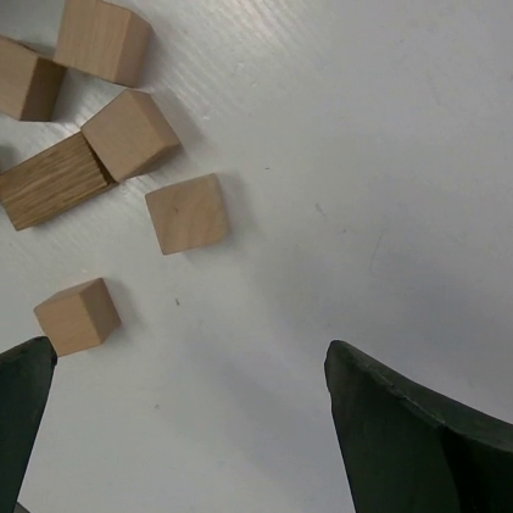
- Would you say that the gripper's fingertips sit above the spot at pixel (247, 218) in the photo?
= no
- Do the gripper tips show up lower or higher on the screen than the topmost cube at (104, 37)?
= lower
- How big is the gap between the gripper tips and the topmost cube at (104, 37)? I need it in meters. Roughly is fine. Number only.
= 0.14
